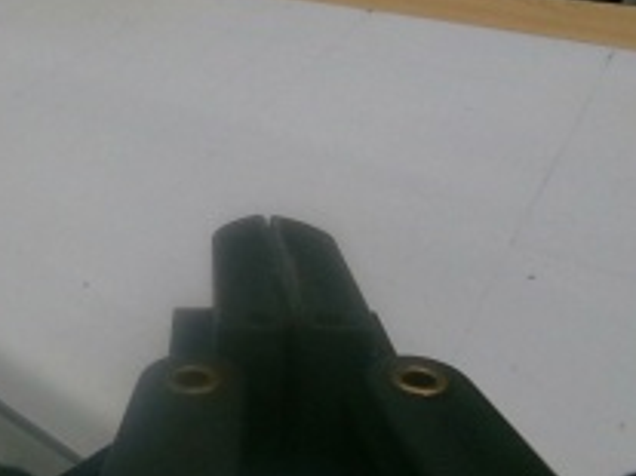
Input: depth from camera for the spot at column 127, row 280
[millimeters] Use a full sentence.
Output: The spot at column 127, row 280 has a depth from the camera of 216mm.
Input: Check whether the spot at column 81, row 314 lies at a greater depth than the spot at column 87, row 176. Return a boolean.
Output: false
Input: What's the depth to the spot at column 121, row 4 (millimeters)? Use a full sentence.
Output: The camera depth at the spot at column 121, row 4 is 397mm.
Input: Checking: how far is the spot at column 437, row 136 from my camera right now (millimeters)? Use a full sentence.
Output: Along the camera's viewing axis, the spot at column 437, row 136 is 281mm out.
Input: I need the actual distance from the spot at column 87, row 176 to the spot at column 121, row 4, not the on-screen one. [millimeters] Use a full sentence.
Output: The vector from the spot at column 87, row 176 to the spot at column 121, row 4 has a length of 181mm.
Input: Tell me which of the spot at column 293, row 440 and the spot at column 560, row 118 is more distant from the lens. Use a full sentence.
Output: Of the two, the spot at column 293, row 440 and the spot at column 560, row 118, the farther is the spot at column 560, row 118.
Input: Compute the norm of the vector from the spot at column 560, row 118 to the spot at column 293, row 440. [millimeters] Use a full sentence.
Output: The vector from the spot at column 560, row 118 to the spot at column 293, row 440 has a length of 244mm.
